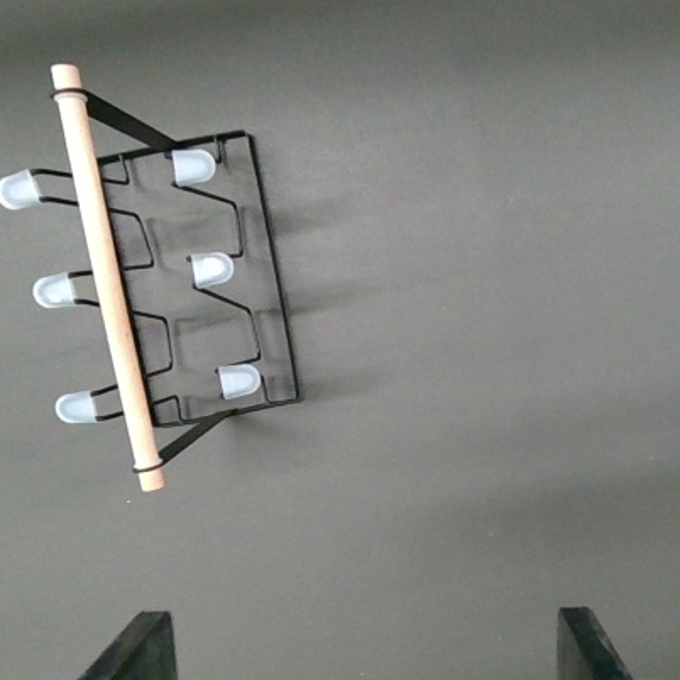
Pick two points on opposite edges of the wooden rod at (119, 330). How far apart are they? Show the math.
Real span ≈ 24.2 cm
Edges: (62, 65), (154, 490)
Apparent span = √((154 − 62)² + (490 − 65)²) = 435 px
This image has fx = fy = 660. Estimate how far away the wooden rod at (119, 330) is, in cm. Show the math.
Depth = focal length × real span ÷ apparent span = 660 × 24.2 ÷ 435 = 36.7 cm
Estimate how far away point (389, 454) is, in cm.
58.3
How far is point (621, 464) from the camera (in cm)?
58.6
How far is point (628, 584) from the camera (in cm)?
60.4
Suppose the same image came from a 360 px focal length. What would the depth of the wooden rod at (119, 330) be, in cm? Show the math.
Depth = focal length × real span ÷ apparent span = 360 × 24.2 ÷ 435 = 20.0 cm
